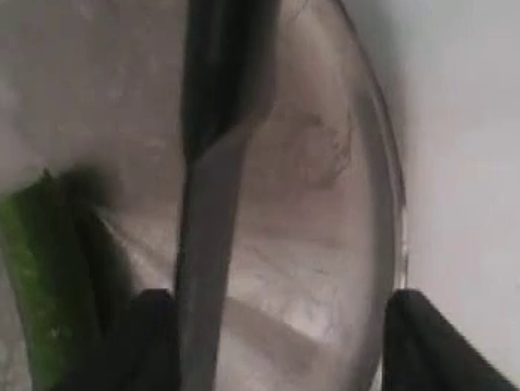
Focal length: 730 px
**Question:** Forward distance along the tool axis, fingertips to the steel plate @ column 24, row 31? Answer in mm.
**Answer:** about 190 mm

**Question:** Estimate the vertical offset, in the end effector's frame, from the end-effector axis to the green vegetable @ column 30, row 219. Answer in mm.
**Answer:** down by 45 mm

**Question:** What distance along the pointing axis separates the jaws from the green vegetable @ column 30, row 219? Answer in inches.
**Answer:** about 5.4 in

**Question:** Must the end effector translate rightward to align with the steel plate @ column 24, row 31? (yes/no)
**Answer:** no

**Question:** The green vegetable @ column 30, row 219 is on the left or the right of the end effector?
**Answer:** left

